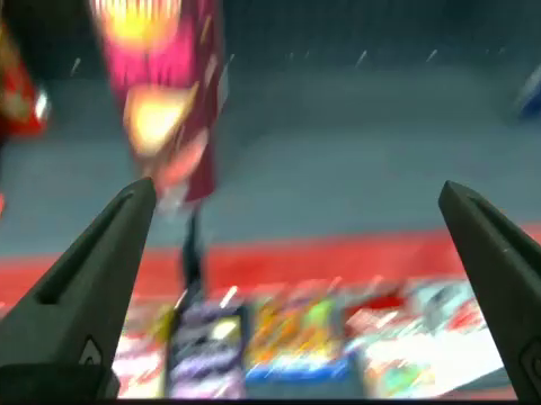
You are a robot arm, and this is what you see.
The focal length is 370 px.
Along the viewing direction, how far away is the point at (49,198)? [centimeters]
30.9 centimeters
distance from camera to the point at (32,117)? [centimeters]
38.0 centimeters
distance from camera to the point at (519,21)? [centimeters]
49.6 centimeters
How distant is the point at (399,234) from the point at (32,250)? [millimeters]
274 millimeters
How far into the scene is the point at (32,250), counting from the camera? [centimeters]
26.8 centimeters
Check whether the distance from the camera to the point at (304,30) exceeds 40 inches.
no
